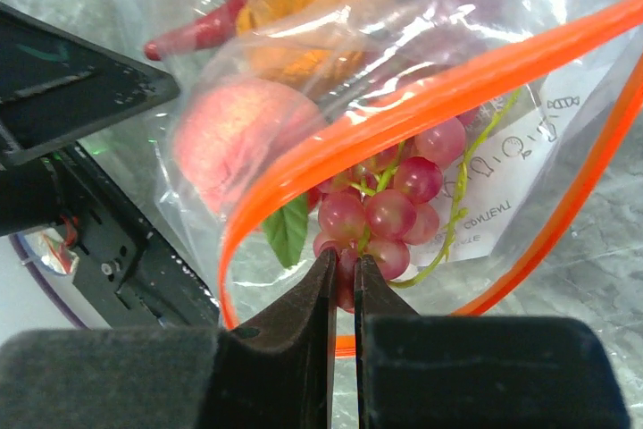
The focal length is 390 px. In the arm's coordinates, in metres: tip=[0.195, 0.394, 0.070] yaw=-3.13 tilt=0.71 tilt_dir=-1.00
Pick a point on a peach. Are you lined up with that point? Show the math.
Peach: pixel (251, 118)
Spot straight below the gripper: (403, 218)
Gap right in the image ≈ -0.045 m
Gap up in the image ≈ 0.054 m
Image right, in the arm's axes = (cos(yaw), sin(yaw)) = (cos(-3.13), sin(-3.13)) = (-1.000, -0.012)
Image up, in the arm's axes = (-sin(yaw), cos(yaw)) = (0.012, -1.000)
Move = gap right · image right + gap up · image up = -0.045 · (-1.000, -0.012) + 0.054 · (0.012, -1.000) = (0.046, -0.053) m
Goal = tip + move = (0.195, 0.394) + (0.046, -0.053) = (0.241, 0.341) m
Distance to move = √(0.046² + (-0.053)²) = 0.070 m
Lined up (within 0.02 m)? 0.070 ≥ 0.02, so no
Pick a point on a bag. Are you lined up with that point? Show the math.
Bag: pixel (440, 111)
Spot straight below the gripper: (403, 218)
Gap right in the image ≈ 0.028 m
Gap up in the image ≈ 0.056 m
Image right, in the arm's axes = (cos(yaw), sin(yaw)) = (cos(-3.13), sin(-3.13)) = (-1.000, -0.012)
Image up, in the arm's axes = (-sin(yaw), cos(yaw)) = (0.012, -1.000)
Move = gap right · image right + gap up · image up = 0.028 · (-1.000, -0.012) + 0.056 · (0.012, -1.000) = (-0.027, -0.056) m
Goal = tip + move = (0.195, 0.394) + (-0.027, -0.056) = (0.168, 0.338) m
Distance to move = √((-0.027)² + (-0.056)²) = 0.062 m
Lined up (within 0.02 m)? 0.062 ≥ 0.02, so no
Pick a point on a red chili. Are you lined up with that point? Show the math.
Red chili: pixel (209, 31)
Spot straight below the gripper: (403, 218)
Gap right in the image ≈ -0.097 m
Gap up in the image ≈ 0.093 m
Image right, in the arm's axes = (cos(yaw), sin(yaw)) = (cos(-3.13), sin(-3.13)) = (-1.000, -0.012)
Image up, in the arm's axes = (-sin(yaw), cos(yaw)) = (0.012, -1.000)
Move = gap right · image right + gap up · image up = -0.097 · (-1.000, -0.012) + 0.093 · (0.012, -1.000) = (0.098, -0.092) m
Goal = tip + move = (0.195, 0.394) + (0.098, -0.092) = (0.293, 0.302) m
Distance to move = √(0.098² + (-0.092)²) = 0.134 m
Lined up (within 0.02 m)? 0.134 ≥ 0.02, so no
